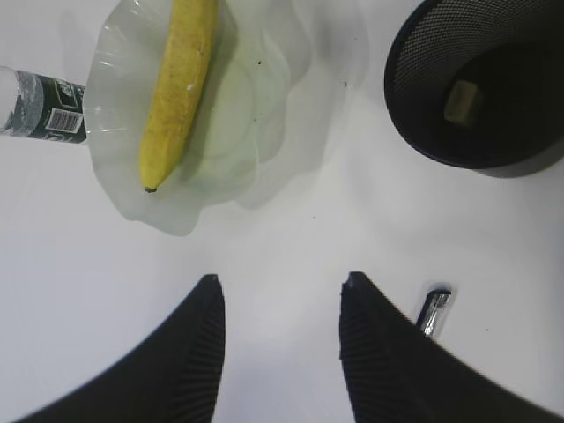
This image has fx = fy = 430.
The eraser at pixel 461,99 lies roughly 178 millimeters from the fingertips.
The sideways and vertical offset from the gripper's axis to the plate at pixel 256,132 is 15 millimeters to the left and 29 millimeters down.
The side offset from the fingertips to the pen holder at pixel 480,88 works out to 125 millimeters to the right.
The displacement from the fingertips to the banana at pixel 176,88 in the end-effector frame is 82 millimeters to the left, 3 millimeters up and 275 millimeters forward.
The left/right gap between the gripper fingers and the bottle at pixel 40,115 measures 213 millimeters to the left.
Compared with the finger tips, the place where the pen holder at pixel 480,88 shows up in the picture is higher.
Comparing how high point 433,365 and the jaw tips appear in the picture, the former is lower.
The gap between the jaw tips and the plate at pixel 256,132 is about 256 millimeters.
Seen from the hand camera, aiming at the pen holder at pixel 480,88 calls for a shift up.
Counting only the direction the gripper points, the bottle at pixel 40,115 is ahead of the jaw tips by 299 millimeters.
